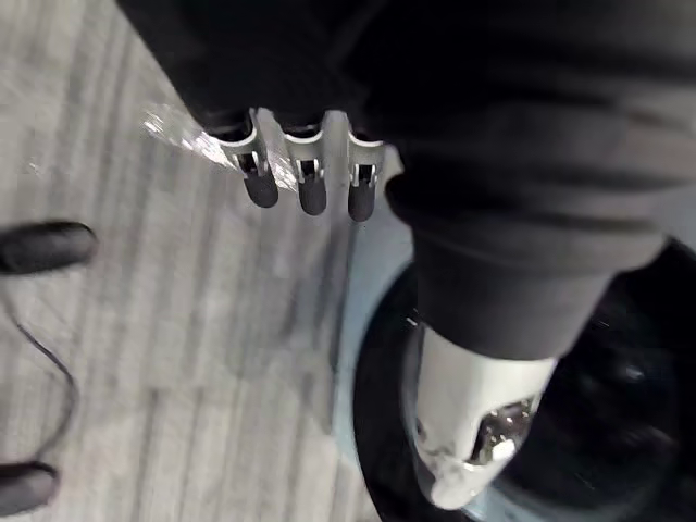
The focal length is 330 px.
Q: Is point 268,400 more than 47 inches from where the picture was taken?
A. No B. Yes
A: A
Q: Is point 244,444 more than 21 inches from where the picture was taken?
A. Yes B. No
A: A
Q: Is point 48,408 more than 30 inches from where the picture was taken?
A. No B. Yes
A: A
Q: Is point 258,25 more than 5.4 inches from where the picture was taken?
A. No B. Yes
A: A
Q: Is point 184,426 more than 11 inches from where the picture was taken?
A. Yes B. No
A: A
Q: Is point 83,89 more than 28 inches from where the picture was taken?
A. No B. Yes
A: A
